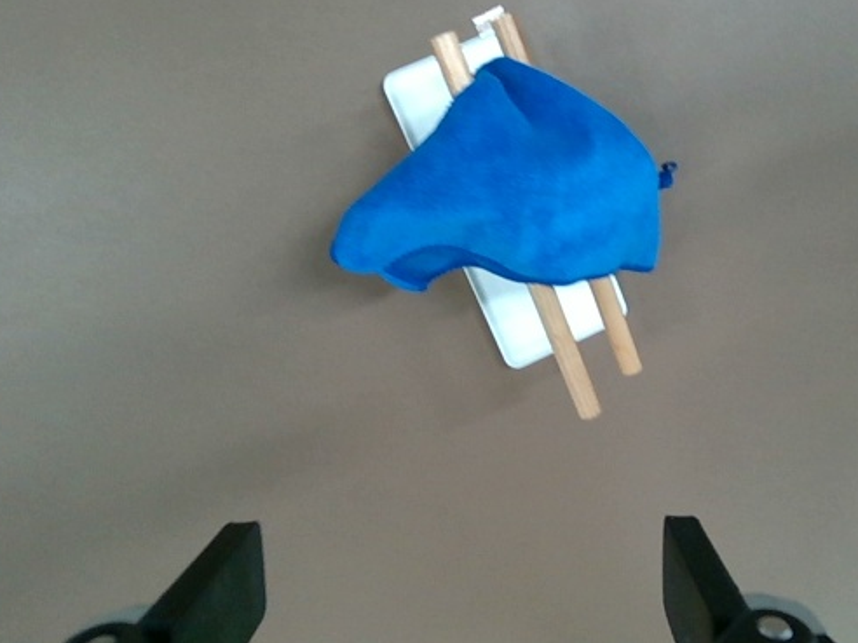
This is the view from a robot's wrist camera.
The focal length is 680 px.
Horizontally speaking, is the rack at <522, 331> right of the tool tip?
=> Yes.
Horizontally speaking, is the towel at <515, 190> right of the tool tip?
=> Yes.
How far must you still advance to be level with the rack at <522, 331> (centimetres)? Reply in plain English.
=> Moving straight along its axis, the tool tip reaches the level of the rack at <522, 331> after 36.3 cm.
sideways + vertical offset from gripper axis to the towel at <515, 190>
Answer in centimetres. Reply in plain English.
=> To line the gripper up with the towel at <515, 190> in its own frame, it should move 1.3 cm to the right and 9.0 cm up.
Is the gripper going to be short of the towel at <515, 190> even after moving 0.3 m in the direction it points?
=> No.
